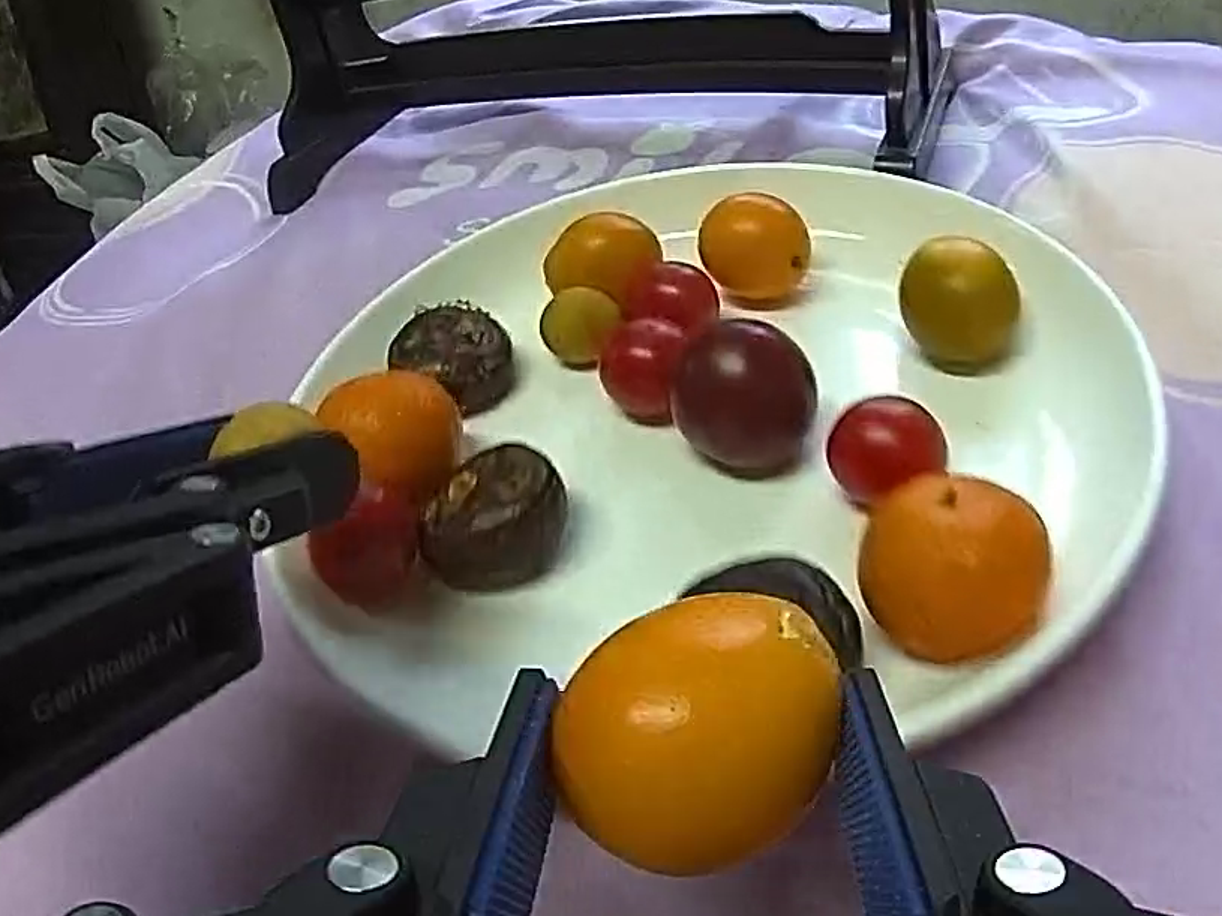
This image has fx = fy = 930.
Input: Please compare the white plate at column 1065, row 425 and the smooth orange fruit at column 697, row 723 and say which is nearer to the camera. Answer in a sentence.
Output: The smooth orange fruit is closest.
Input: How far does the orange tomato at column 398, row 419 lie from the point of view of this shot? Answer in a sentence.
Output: It's roughly 9.6 inches from the lens.
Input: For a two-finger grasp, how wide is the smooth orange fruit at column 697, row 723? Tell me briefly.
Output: About 1.5 inches, judging by the image.
